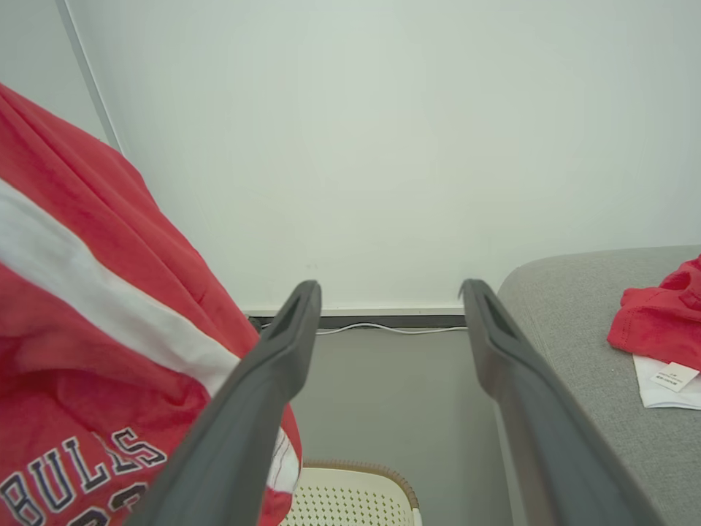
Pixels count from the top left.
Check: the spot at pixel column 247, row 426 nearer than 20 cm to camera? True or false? True.
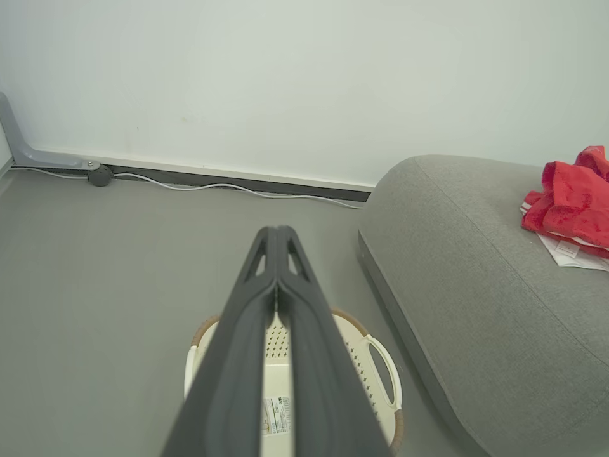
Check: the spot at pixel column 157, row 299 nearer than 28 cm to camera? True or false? False.
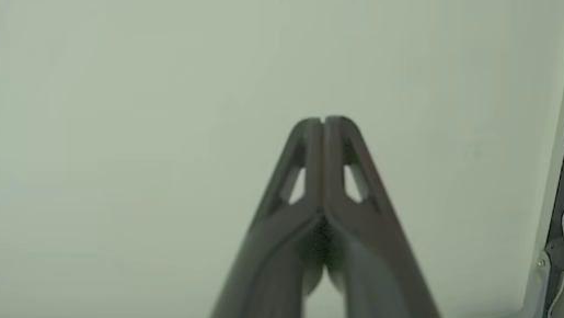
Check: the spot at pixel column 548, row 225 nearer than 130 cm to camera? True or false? True.
